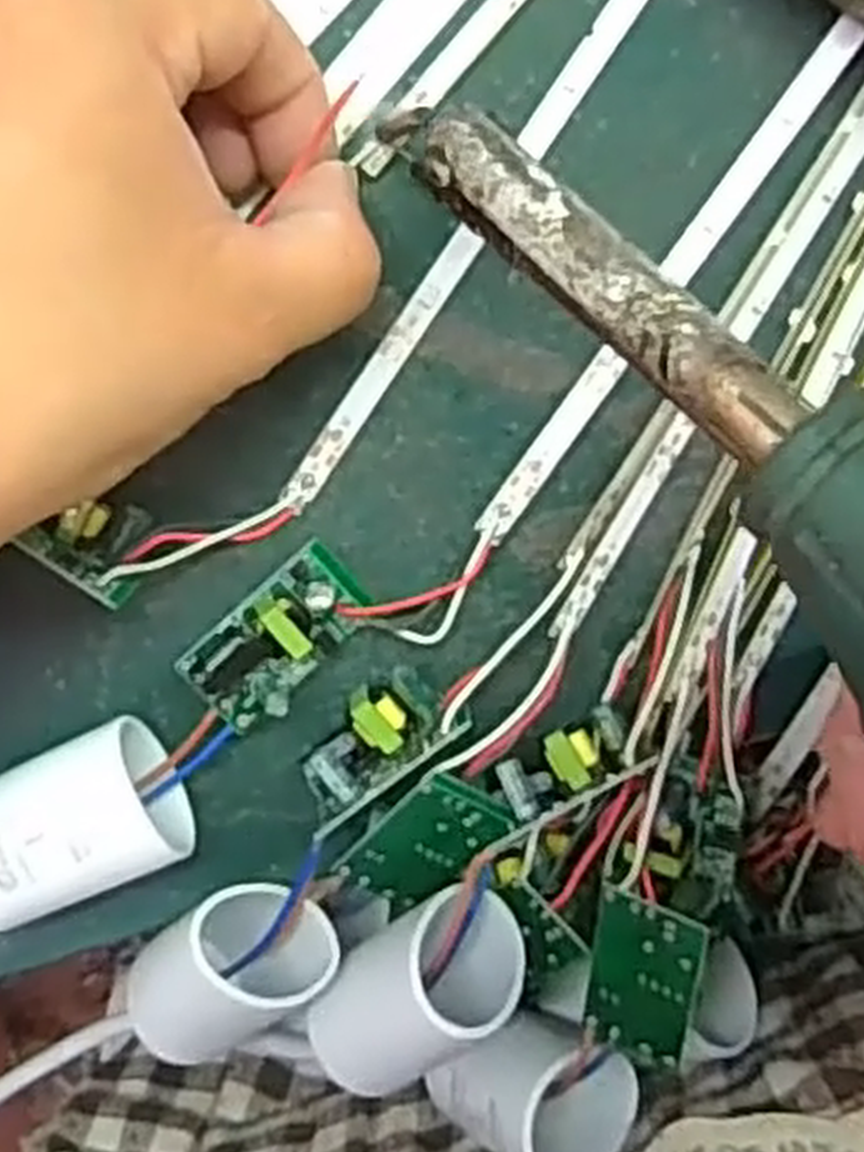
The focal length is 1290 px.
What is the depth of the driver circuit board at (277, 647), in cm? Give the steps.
Edges: (207, 709), (352, 577)
Real span ~ 3.9 cm
Apparent span = sqrt((352 - 207)**2 + (709 - 577)**2) = 196 px
Distance = focal length * real span / apparent span = 1290 * 3.9 / 196 = 25.7 cm
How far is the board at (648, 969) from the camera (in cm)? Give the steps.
Edges: (674, 911), (634, 1062)
Real span ~ 3.0 cm
Apparent span = sqrt((674 - 634)**2 + (1062 - 911)**2) = 156 px
Distance = focal length * real span / apparent span = 1290 * 3.0 / 156 = 24.8 cm
